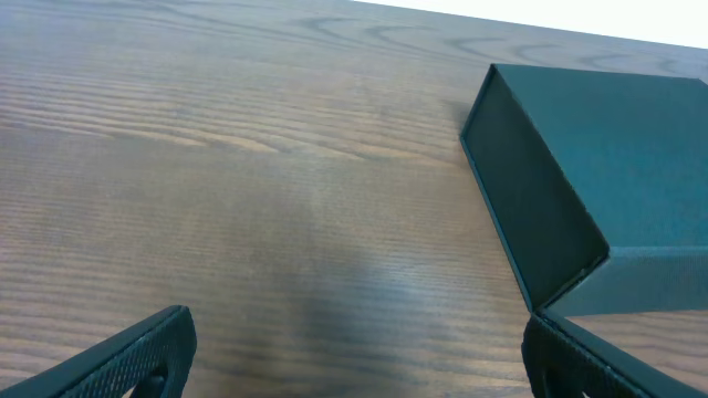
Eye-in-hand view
The camera sees the spot at pixel <134, 149> at a depth of 0.290 meters.
Seen from the camera, the spot at pixel <675, 79> lies at a depth of 0.315 meters.
The camera sees the spot at pixel <149, 82> at a depth of 0.349 meters.
The extra depth of the spot at pixel <483, 187> over the spot at pixel <178, 244> is 0.064 meters.
Looking through the camera, the spot at pixel <42, 194> is about 0.252 meters away.
